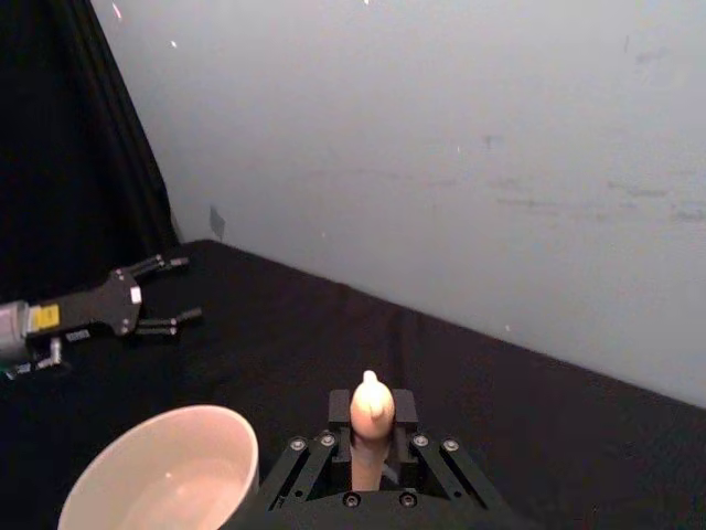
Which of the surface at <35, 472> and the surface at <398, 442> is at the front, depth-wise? the surface at <398, 442>
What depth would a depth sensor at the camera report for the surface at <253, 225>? 785 mm
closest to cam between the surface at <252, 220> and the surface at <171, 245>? the surface at <252, 220>
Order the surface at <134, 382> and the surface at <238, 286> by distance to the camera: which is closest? the surface at <134, 382>
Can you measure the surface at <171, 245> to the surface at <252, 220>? 375 mm
